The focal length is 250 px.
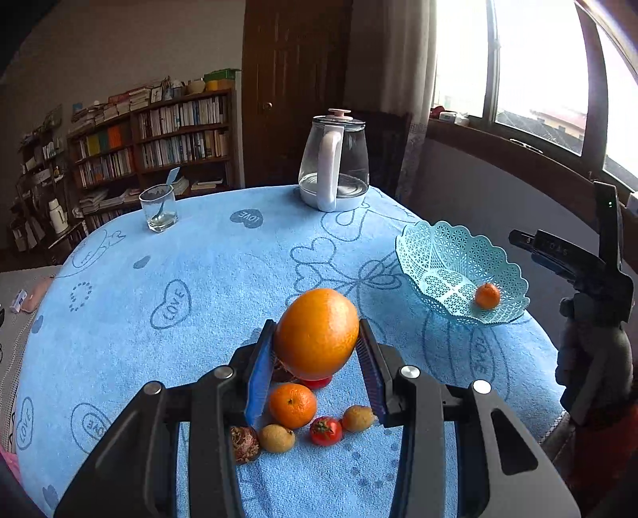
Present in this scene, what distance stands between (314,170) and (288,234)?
18.6 cm

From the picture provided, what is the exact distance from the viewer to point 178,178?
5.641 feet

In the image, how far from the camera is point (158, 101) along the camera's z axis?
123.8 cm

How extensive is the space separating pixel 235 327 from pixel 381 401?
0.22 metres

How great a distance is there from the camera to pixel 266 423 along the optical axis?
17.8cm

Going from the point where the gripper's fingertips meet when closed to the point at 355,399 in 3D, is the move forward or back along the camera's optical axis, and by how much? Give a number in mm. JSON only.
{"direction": "forward", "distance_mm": 71}

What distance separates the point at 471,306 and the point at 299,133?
6.270 feet

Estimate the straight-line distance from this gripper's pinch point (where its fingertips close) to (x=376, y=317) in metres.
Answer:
0.17

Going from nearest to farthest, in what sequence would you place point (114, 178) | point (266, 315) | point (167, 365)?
point (167, 365) < point (266, 315) < point (114, 178)

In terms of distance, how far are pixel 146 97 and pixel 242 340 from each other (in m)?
1.99

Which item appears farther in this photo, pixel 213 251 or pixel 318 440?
pixel 213 251

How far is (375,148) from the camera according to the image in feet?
4.10

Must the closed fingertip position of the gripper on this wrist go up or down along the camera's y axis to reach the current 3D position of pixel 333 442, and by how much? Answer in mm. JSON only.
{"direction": "down", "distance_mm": 109}

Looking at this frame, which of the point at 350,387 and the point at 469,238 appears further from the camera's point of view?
the point at 469,238

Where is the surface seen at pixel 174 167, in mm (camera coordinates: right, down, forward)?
(-1112, -748, 1587)

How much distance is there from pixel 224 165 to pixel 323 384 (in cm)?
192.3

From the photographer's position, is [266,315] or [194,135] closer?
[266,315]

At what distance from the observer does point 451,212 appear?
3.207ft

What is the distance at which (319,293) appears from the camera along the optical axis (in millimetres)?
112

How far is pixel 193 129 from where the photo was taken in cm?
144.5

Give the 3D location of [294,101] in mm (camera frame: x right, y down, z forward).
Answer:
(-170, -1278, 1634)

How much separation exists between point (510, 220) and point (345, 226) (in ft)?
2.19

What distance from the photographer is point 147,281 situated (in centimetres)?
29.7

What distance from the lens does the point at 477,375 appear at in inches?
8.25

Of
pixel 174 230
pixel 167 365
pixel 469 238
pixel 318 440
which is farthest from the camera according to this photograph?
pixel 174 230

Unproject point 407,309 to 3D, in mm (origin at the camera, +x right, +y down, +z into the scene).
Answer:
(116, 59, 294)

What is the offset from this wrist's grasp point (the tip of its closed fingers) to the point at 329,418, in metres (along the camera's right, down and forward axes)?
(0.011, 0.090, 0.038)
